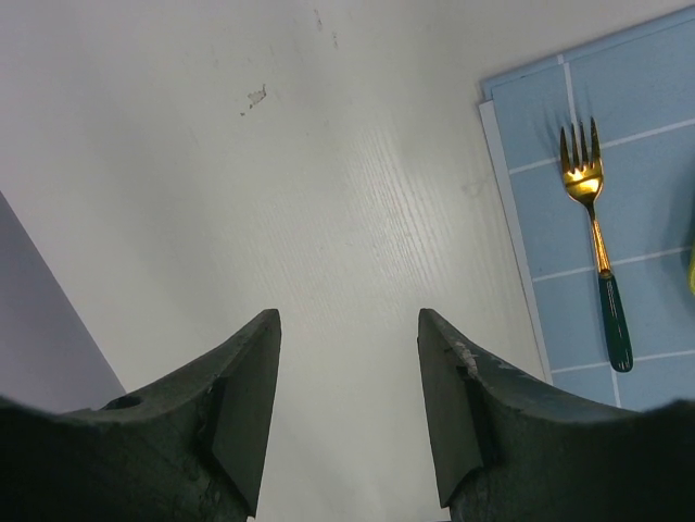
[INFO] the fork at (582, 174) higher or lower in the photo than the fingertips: higher
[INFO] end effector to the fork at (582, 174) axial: 5.3 inches
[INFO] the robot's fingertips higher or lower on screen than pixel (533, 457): higher
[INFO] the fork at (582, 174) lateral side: right
